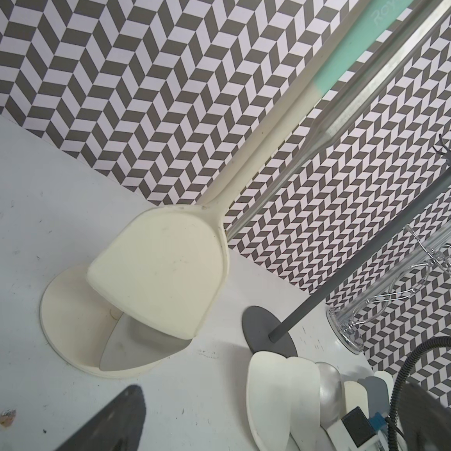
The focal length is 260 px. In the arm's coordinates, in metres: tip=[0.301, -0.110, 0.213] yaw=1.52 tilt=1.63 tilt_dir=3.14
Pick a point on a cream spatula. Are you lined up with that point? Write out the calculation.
Cream spatula: pixel (162, 273)
Where the gripper would land if it went straight down: below the picture
Error right in the picture ≈ -0.045 m
Error up in the picture ≈ 0.118 m
Picture right, in the arm's axes = (cos(yaw), sin(yaw)) = (cos(1.52), sin(1.52)) = (0.051, 0.999)
Picture up, in the arm's axes = (-sin(yaw), cos(yaw)) = (-0.999, 0.051)
Move = error right × picture right + error up × picture up = -0.045 × (0.051, 0.999) + 0.118 × (-0.999, 0.051) = (-0.120, -0.039) m
New position = tip + move = (0.301, -0.110) + (-0.120, -0.039) = (0.181, -0.149) m
Distance to move = √((-0.120)² + (-0.039)²) = 0.126 m
Lined up (within 0.02 m)? 0.126 ≥ 0.02, so no
